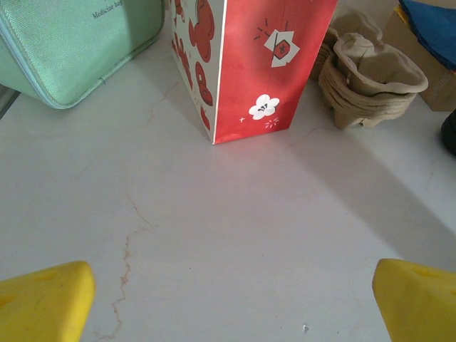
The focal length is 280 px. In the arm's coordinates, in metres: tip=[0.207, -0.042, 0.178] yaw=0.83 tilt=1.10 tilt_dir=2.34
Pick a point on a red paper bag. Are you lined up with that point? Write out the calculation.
Red paper bag: pixel (246, 55)
Where the gripper would land if it went straight down: (210, 337)
Gap right in the picture ≈ 0.019 m
Gap up in the picture ≈ 0.209 m
Picture right, in the arm's axes = (cos(yaw), sin(yaw)) = (cos(0.83), sin(0.83)) = (0.675, 0.738)
Picture up, in the arm's axes = (-sin(yaw), cos(yaw)) = (-0.738, 0.675)
Move = gap right × picture right + gap up × picture up = 0.019 × (0.675, 0.738) + 0.209 × (-0.738, 0.675) = (-0.141, 0.155) m
New position = tip + move = (0.207, -0.042) + (-0.141, 0.155) = (0.066, 0.113) m
Distance to move = √((-0.141)² + 0.155²) = 0.210 m
Lined up (within 0.02 m)? 0.210 ≥ 0.02, so no
